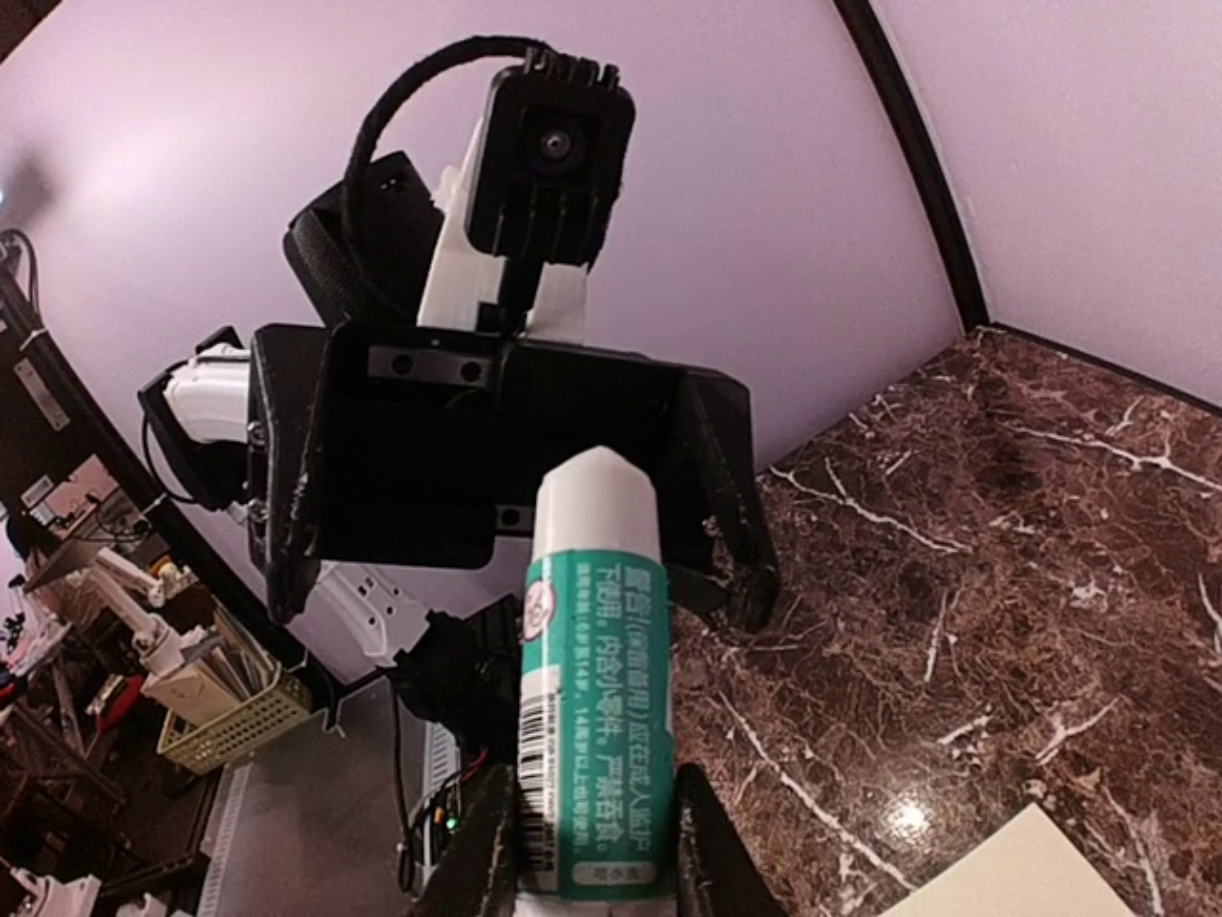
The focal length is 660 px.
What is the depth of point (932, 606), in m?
0.469
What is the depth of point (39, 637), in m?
2.240
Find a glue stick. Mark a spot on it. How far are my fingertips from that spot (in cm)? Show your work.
Where the fingertips would meet: pixel (595, 791), depth ~ 9.4 cm
Glue stick: pixel (596, 744), depth ~ 8.1 cm
Ahead = object depth - fingertip depth = 8.1 - 9.4 = -1.3 cm
Right of the fingertips ~ 0.0 cm
Down from the fingertips ~ -1.4 cm
Straight-line distance = sqrt(ahead**2 + right**2 + down**2) = sqrt((-1.3)**2 + 0.0**2 + (-1.4)**2) = 1.9 cm
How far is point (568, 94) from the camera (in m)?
0.142
